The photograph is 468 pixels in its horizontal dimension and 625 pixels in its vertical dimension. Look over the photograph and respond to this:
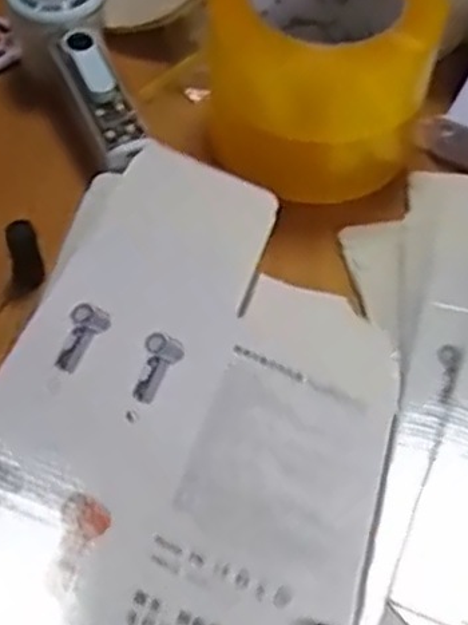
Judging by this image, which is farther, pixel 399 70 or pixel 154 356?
pixel 399 70

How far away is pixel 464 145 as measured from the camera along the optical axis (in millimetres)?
472

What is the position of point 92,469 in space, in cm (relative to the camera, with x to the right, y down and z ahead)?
(-4.6, 5.1, 28.2)

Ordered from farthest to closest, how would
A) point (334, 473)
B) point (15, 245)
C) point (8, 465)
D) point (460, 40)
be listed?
point (460, 40), point (15, 245), point (334, 473), point (8, 465)

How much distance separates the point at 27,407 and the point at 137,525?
5.4cm

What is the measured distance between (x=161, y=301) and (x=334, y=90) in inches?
6.31

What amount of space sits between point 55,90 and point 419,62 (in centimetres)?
20.9

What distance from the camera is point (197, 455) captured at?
29.3 cm

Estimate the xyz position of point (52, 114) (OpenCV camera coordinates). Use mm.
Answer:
(-104, -114, 478)

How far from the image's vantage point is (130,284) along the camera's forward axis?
32.4 cm

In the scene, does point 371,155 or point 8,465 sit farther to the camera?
point 371,155

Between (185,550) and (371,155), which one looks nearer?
(185,550)

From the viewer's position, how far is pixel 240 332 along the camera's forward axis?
1.081 ft

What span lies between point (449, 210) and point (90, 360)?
0.209m

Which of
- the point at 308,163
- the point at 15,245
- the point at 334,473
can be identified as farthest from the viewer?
the point at 308,163

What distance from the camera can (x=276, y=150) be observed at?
444 millimetres

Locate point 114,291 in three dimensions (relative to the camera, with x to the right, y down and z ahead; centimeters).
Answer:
(-4.6, -0.8, 32.2)

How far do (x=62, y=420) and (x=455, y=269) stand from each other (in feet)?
0.664

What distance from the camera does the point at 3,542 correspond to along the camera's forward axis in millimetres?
256

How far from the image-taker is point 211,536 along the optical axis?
0.911 ft

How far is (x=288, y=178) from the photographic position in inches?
17.88

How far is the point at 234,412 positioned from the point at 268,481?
0.027 m

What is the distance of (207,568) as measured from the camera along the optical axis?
0.272 m
